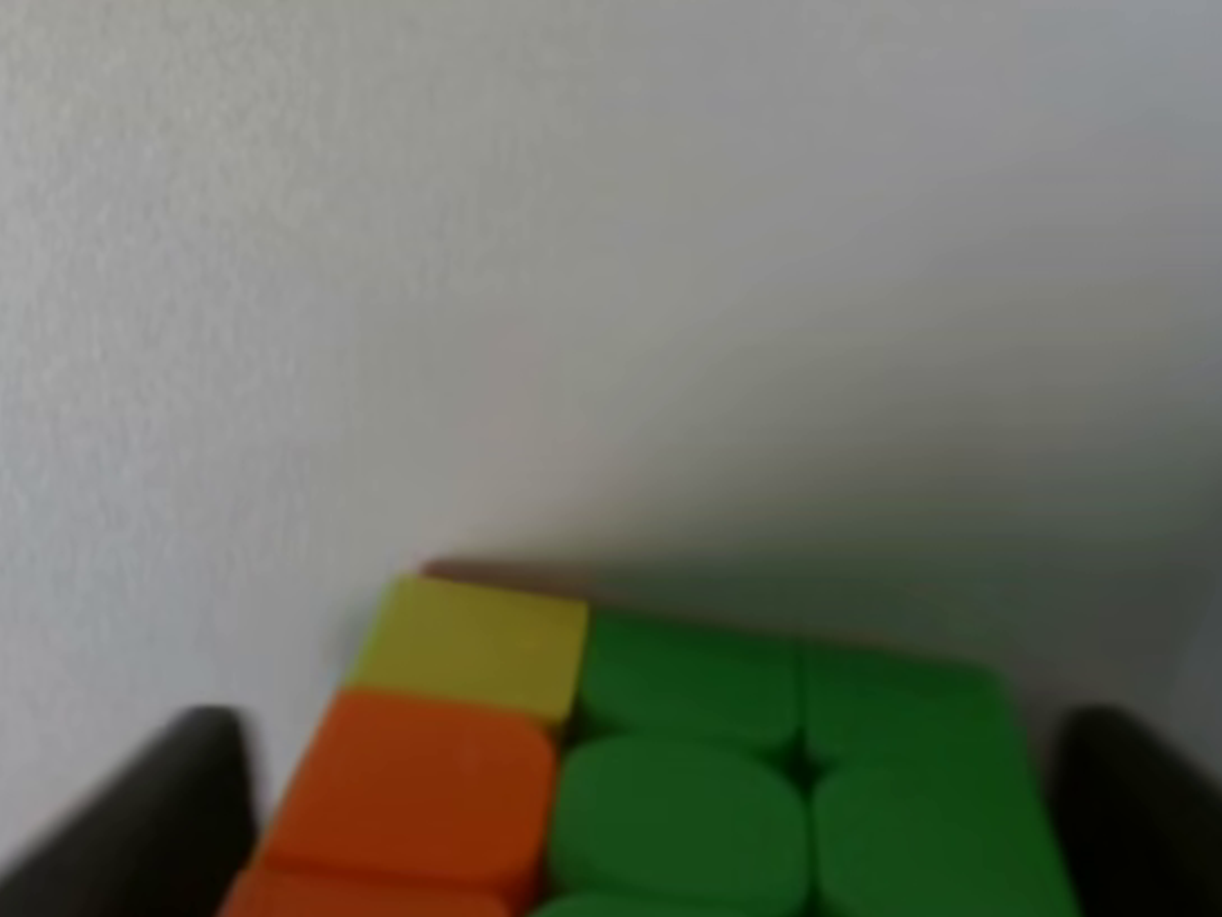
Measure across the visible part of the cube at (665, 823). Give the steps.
Actual size ≈ 1.9 cm
Opposite edges: (557, 805), (807, 847)
Size in pixels = √((807 - 557)² + (847 - 805)²) = 254 px
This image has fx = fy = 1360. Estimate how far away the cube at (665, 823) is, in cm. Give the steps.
Depth = focal length × actual size / size in pixels = 1360 × 1.9 / 254 = 10.2 cm
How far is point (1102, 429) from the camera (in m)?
0.124
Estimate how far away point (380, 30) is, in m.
0.112
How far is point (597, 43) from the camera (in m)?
0.112
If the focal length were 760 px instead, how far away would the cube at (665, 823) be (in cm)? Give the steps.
Depth = focal length × actual size / size in pixels = 760 × 1.9 / 254 = 5.7 cm
